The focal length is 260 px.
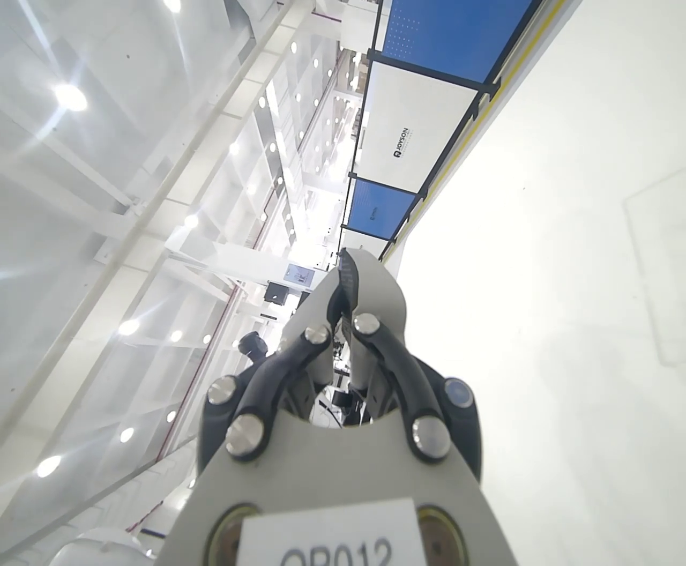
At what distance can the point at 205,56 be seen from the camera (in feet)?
20.32

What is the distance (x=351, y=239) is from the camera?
4559 millimetres

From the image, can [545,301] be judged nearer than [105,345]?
Yes

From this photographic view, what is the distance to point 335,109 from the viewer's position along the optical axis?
904.9 centimetres

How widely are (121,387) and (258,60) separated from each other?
30.627 feet

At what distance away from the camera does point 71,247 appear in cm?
460.1

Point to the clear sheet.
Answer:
(658, 259)

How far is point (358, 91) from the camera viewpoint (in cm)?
880.0

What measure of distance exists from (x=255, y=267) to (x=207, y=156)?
331.1 cm

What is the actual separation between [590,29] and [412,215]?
3448 millimetres

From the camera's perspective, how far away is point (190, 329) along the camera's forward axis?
7.14 m

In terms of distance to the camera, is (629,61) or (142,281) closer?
(629,61)

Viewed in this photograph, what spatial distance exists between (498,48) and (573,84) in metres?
2.29

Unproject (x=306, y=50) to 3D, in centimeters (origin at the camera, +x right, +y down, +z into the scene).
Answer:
(-141.6, -735.3, 807.2)

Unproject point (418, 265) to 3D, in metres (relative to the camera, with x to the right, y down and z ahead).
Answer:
(0.192, -0.011, 0.657)

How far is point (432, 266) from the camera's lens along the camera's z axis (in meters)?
0.55

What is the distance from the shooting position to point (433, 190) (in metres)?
2.93

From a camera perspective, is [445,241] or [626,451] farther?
[445,241]
